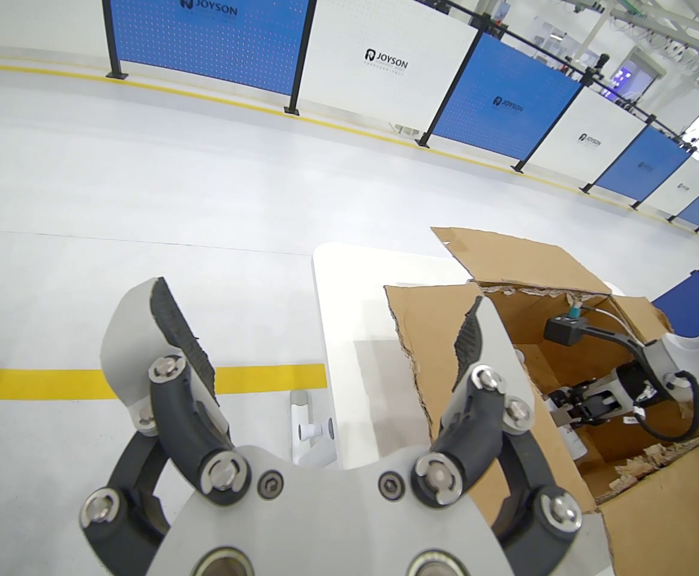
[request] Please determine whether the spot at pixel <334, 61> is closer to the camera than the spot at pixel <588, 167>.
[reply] Yep.
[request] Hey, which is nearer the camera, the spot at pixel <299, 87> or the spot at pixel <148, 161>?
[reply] That's the spot at pixel <148, 161>.
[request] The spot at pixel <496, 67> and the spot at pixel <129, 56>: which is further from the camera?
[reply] The spot at pixel <496, 67>, it's more distant.
